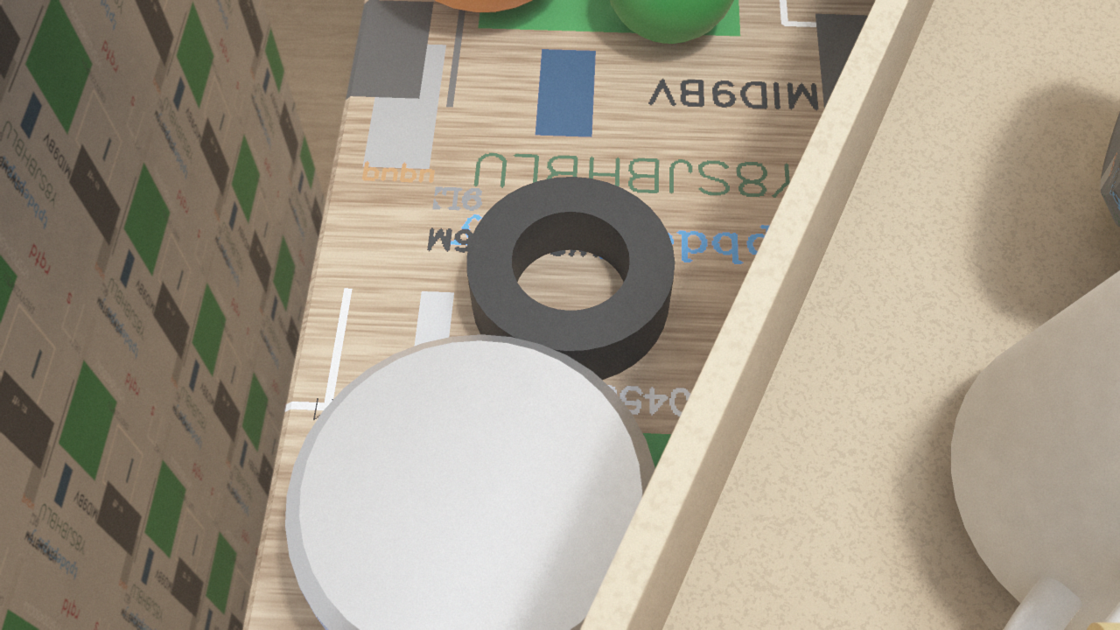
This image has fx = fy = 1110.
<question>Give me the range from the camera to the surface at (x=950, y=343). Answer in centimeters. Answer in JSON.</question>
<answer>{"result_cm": 30.5}</answer>
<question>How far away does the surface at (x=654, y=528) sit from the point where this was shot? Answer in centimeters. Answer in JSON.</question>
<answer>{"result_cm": 15.6}</answer>
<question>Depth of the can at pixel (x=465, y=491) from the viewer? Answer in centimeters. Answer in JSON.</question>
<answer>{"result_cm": 25.0}</answer>
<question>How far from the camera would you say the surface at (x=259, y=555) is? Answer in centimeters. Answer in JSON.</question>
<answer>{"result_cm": 28.0}</answer>
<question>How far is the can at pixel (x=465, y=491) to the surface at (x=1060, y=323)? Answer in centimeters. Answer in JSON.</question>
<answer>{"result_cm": 13.4}</answer>
